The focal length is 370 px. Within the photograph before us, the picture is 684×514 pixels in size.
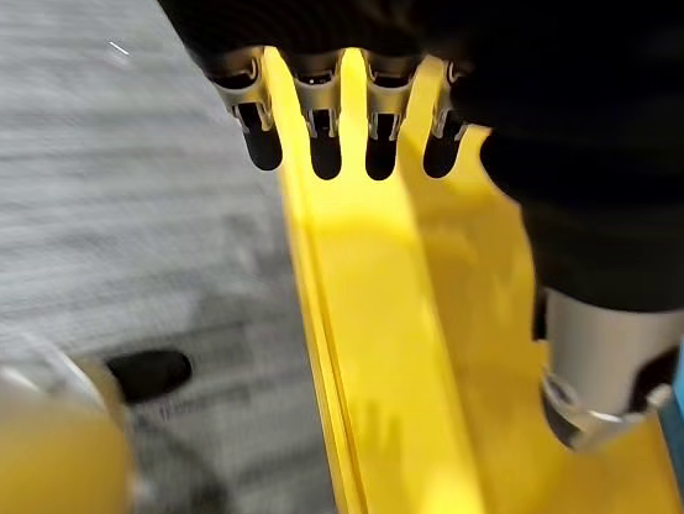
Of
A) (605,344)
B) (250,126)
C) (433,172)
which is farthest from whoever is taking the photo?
(433,172)

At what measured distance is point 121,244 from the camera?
1.904 ft

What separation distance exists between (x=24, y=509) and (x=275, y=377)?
1.516ft

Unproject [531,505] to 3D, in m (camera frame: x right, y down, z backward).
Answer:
(0.119, 0.157, -0.221)

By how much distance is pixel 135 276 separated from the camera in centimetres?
57.0

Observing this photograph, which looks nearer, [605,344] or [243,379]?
[605,344]

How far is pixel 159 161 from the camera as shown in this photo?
630 mm

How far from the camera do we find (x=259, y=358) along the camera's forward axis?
22.59 inches

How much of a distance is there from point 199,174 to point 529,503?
0.62m

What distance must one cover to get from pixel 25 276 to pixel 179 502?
372 mm

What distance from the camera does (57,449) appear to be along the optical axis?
139 mm

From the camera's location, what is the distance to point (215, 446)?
0.53 m

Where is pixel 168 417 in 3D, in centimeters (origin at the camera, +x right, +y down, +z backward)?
(-23.6, 22.0, -52.5)

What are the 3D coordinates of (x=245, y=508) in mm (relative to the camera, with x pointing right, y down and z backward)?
(-131, 344, -511)

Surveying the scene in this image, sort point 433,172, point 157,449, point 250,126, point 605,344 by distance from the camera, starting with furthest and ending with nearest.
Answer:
point 157,449
point 433,172
point 250,126
point 605,344

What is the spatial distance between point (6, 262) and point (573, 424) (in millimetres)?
694

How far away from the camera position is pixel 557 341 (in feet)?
0.17

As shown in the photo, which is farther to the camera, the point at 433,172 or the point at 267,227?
the point at 267,227

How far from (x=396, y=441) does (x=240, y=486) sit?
378 millimetres

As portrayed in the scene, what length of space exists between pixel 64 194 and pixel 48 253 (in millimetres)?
93

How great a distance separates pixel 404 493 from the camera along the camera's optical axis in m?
0.24

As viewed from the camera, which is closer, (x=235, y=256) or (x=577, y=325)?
(x=577, y=325)

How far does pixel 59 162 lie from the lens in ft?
1.97
